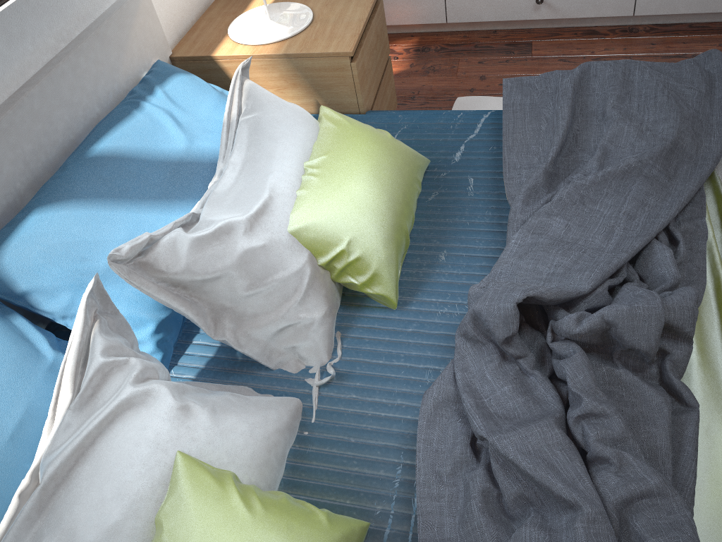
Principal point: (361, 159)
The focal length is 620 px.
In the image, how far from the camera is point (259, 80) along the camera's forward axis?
190cm

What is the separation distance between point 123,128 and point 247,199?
44cm

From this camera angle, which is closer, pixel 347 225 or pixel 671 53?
pixel 347 225

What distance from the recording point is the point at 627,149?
138 cm

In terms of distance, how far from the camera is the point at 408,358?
121 centimetres

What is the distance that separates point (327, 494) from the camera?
40.9 inches

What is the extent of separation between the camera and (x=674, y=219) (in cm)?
124

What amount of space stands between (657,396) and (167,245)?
0.87 m

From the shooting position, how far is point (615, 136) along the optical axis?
141 centimetres

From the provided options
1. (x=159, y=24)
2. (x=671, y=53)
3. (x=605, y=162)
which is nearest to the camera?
(x=605, y=162)

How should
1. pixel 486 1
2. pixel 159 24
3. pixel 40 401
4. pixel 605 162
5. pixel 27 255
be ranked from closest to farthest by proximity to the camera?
pixel 40 401 < pixel 27 255 < pixel 605 162 < pixel 159 24 < pixel 486 1

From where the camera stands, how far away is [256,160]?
4.57 ft

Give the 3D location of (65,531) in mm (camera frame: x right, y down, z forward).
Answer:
(-403, 506, 838)

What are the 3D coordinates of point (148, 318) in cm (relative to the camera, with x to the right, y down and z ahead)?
(-43, 33, 126)

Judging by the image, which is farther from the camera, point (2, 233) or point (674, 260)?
point (2, 233)

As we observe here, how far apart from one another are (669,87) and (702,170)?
0.31 m

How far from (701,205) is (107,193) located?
1265 millimetres

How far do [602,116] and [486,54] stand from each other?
116cm

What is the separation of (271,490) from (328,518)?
0.44ft

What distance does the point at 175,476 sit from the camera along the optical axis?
0.91m

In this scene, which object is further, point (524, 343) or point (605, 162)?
point (605, 162)

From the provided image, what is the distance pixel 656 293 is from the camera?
100cm

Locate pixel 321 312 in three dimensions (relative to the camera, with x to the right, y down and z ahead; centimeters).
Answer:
(-8, 31, 125)
